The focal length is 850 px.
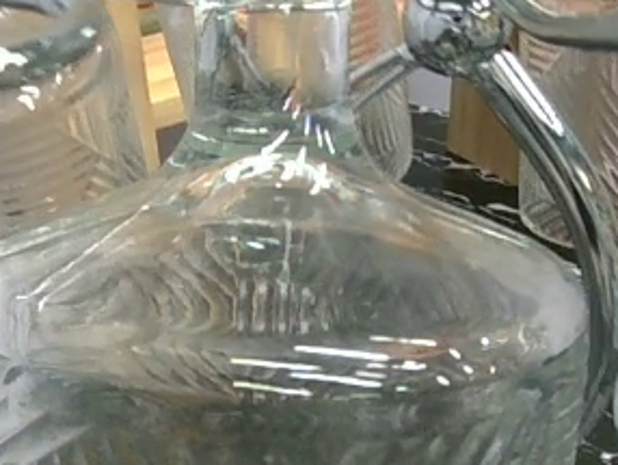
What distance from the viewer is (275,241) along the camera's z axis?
75 mm

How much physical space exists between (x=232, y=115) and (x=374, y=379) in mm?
32

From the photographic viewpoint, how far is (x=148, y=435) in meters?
0.066

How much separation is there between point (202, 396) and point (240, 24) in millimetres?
37

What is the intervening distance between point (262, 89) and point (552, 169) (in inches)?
3.83

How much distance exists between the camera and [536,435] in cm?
7.6

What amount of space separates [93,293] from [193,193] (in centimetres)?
1.4

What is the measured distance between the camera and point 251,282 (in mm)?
72

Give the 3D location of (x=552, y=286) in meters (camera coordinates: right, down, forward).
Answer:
(0.023, 0.005, 0.082)

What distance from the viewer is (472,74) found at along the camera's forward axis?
16.1cm

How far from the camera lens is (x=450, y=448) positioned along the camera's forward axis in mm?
68

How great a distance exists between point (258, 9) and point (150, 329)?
33mm

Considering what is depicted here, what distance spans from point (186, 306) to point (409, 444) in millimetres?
22

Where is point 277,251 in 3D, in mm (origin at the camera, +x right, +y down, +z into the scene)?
(-3, 2, 74)

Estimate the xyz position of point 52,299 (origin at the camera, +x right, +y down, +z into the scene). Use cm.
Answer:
(-2.3, 0.6, 7.4)

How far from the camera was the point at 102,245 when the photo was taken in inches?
3.09

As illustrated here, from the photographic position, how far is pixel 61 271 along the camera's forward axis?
77 mm

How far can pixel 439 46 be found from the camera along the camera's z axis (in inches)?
6.30
